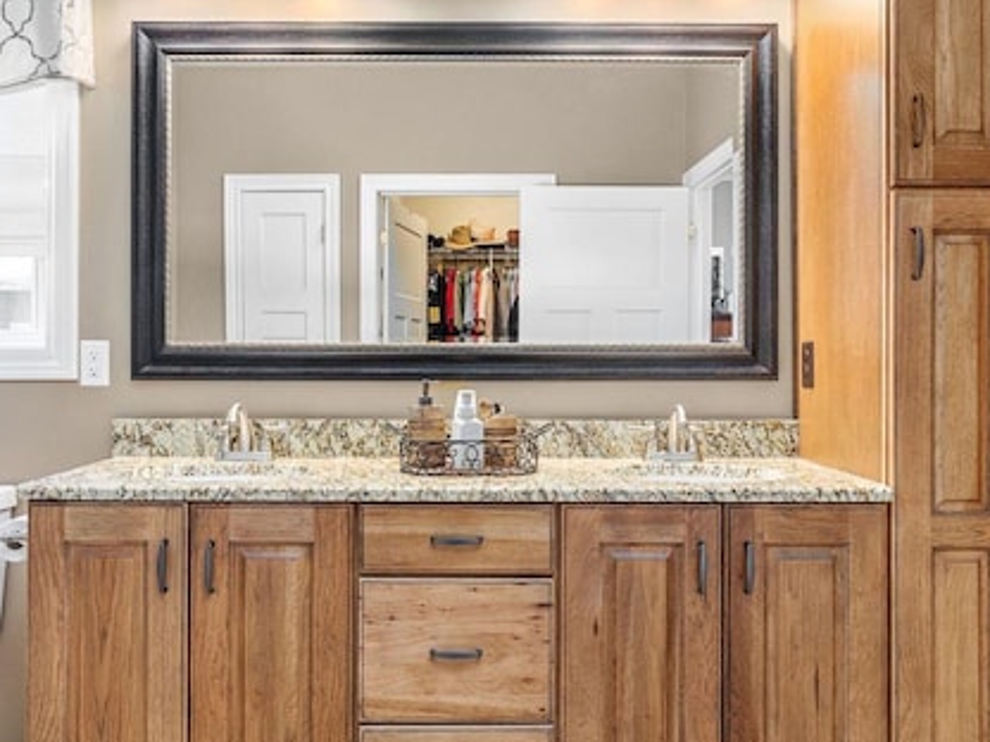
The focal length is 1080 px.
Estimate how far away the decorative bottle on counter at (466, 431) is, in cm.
235.5
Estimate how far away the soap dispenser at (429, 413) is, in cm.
239.3
